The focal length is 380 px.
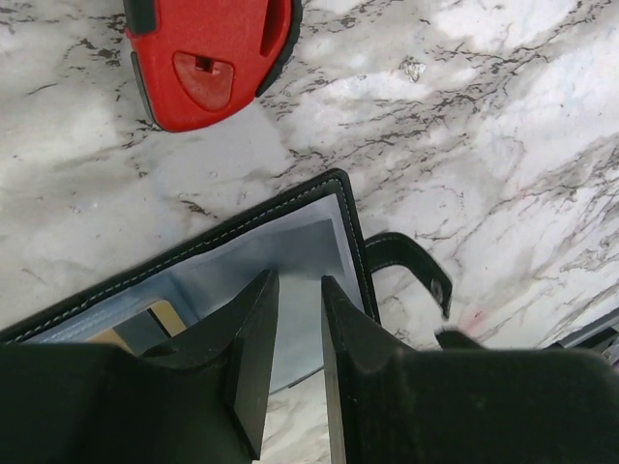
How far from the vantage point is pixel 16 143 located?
0.095 metres

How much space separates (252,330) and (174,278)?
0.049 metres

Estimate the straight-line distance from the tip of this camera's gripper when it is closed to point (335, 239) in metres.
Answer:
0.025

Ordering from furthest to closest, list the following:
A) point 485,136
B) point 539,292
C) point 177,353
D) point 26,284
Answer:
point 539,292
point 485,136
point 26,284
point 177,353

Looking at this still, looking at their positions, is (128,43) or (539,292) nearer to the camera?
(128,43)

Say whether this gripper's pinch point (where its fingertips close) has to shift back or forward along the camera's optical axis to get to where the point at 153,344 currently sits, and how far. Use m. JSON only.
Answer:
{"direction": "back", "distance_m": 0.019}

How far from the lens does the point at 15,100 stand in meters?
0.091

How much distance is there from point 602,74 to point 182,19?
0.203 m

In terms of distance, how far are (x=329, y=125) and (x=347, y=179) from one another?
0.024 meters

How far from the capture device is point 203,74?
86mm

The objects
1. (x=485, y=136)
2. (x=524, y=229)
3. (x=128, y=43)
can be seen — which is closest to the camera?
(x=128, y=43)

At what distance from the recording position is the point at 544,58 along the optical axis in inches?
6.34

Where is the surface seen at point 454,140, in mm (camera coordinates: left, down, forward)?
(-61, -42, 163)

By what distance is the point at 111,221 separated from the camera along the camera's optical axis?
11.6cm

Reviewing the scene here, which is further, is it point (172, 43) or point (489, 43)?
point (489, 43)

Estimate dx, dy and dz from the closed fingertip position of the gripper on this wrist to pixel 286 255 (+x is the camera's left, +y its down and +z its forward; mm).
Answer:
(4, -11, 3)

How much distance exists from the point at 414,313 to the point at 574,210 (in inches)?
5.07

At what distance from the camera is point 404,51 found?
0.427ft

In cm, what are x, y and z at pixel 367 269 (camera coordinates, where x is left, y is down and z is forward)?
(-2.5, 1.5, 17.2)

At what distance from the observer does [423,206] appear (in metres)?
0.177

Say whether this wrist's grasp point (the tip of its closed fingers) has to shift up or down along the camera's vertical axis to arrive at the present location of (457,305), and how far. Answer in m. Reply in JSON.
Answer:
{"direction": "down", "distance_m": 0.025}

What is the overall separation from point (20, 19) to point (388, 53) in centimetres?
10.2

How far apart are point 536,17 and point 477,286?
150mm

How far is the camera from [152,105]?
86mm

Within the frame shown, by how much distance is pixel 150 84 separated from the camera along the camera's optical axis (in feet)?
0.273

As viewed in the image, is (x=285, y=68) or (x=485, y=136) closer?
(x=285, y=68)

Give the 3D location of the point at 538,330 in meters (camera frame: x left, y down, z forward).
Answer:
(-0.197, 0.082, 0.328)
